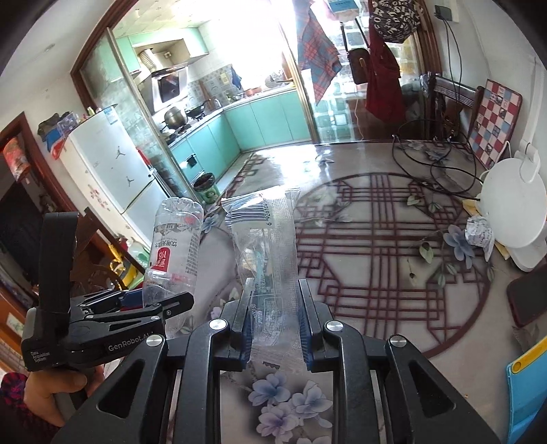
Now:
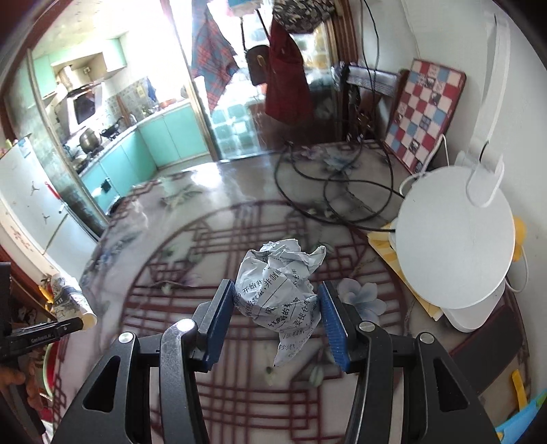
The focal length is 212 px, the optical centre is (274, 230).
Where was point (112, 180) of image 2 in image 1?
[198, 156]
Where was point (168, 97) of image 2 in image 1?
[253, 86]
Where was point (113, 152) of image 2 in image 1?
[200, 130]
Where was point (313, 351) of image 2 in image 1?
[438, 264]
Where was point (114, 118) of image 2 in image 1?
[197, 100]
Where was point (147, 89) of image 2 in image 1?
[231, 77]
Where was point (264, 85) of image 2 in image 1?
[365, 84]
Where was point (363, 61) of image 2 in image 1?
[448, 74]
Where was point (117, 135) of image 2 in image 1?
[203, 116]
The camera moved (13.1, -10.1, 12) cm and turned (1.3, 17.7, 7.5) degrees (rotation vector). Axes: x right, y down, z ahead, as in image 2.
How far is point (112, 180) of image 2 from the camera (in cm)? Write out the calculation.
Same point in image 1: (198, 156)
Lens distortion: too large to triangulate
Depth ≈ 172.0 cm
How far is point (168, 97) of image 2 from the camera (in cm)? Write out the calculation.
Same point in image 1: (253, 86)
Lens distortion: too large to triangulate
Depth ≈ 226.5 cm
